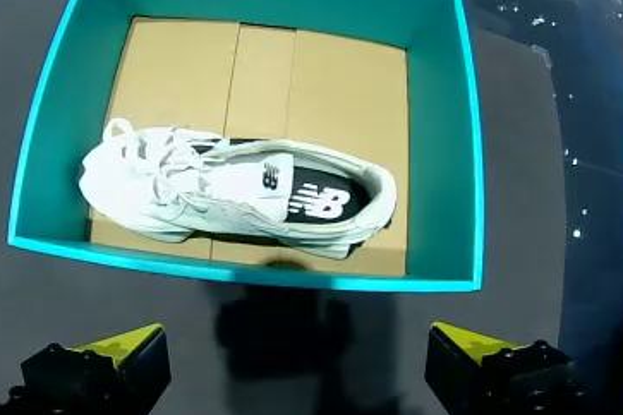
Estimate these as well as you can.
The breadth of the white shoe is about 7.6 cm.
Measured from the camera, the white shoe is 27.9 cm away.
